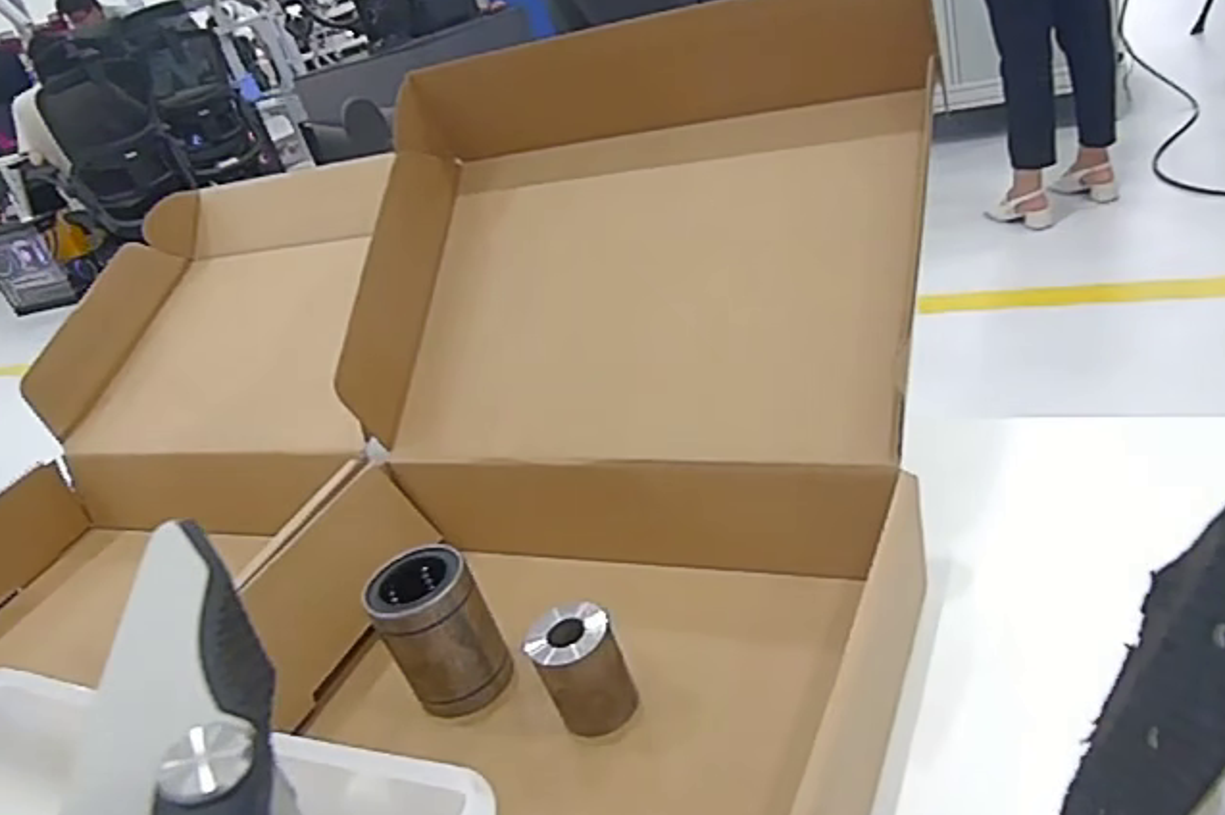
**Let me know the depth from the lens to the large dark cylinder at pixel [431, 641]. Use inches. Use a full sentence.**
The z-distance from the camera to the large dark cylinder at pixel [431, 641] is 16.6 in.

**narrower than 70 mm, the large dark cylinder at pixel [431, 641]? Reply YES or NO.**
YES

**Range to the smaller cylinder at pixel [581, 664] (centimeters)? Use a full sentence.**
In camera coordinates, the smaller cylinder at pixel [581, 664] has a depth of 39.2 cm.

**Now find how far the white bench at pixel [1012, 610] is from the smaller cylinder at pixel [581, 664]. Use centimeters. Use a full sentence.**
The distance of the smaller cylinder at pixel [581, 664] from the white bench at pixel [1012, 610] is about 19.9 cm.

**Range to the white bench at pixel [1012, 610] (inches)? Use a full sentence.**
Relative to the camera, the white bench at pixel [1012, 610] sits at a depth of 16.7 in.

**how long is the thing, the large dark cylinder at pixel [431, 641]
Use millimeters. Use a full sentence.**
The physical length of the large dark cylinder at pixel [431, 641] comes to roughly 84 mm.

